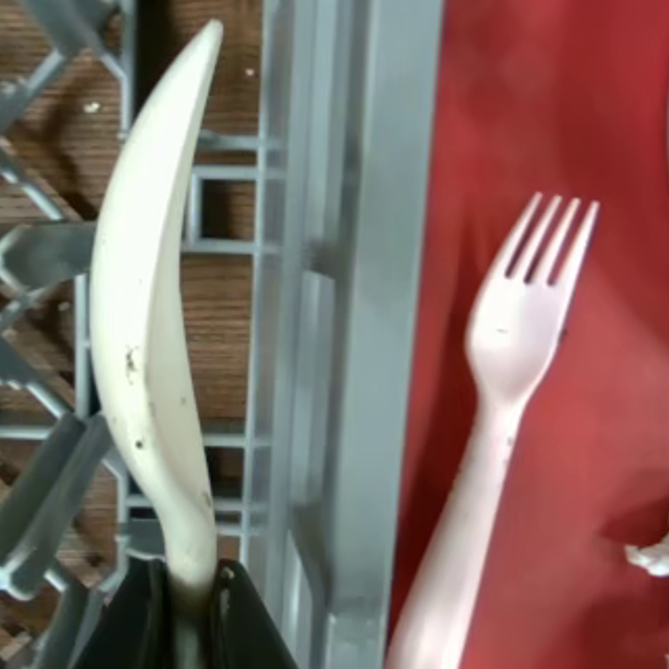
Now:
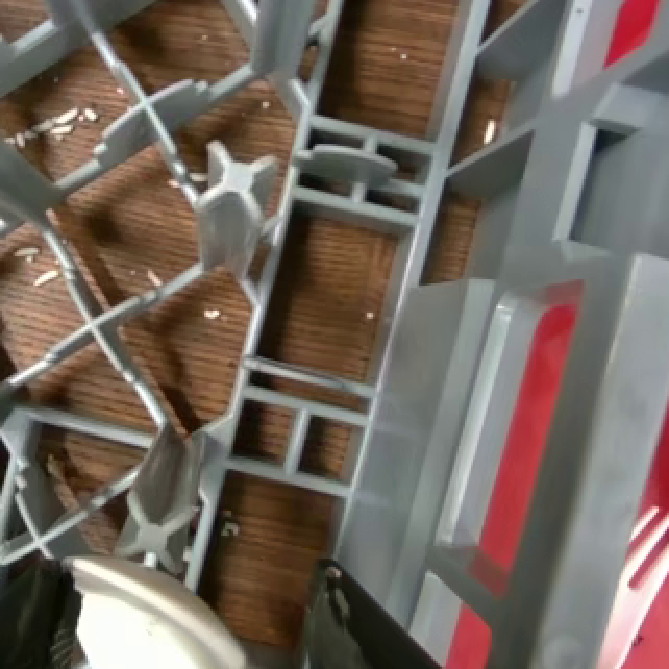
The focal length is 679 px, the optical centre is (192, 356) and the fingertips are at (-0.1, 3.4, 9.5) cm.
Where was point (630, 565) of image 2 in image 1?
[540, 258]
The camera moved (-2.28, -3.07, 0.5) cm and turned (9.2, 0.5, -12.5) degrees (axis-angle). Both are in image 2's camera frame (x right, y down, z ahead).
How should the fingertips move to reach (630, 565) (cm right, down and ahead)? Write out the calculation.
Match in image 1: (540, 258)
Lens distortion: small
With the camera's turn undone = (540, 258) rotated by (-9.2, -0.5, 12.5) degrees = (533, 443)
Shift in y = 443 - 565 = -122 px
Pixels from centre = 443 - 356 = 87 px
Depth = (focal length * move down - pixels from centre * move ahead) / shift = (679 * (-3.07) - 87 * 0.5) / (-122) = (-2084.53 - 43.5) / (-122) = -2128.03 / (-122) = 17.4 cm
Right of the camera: about 11.4 cm
Down from the camera: about 5.4 cm
Offset = (right, down, depth) - fingertips = (11.4, 5.4, 17.4) - (-0.1, 3.4, 9.5) = (11.5, 2.0, 7.9) cm
Is that point where the fingertips would close? no
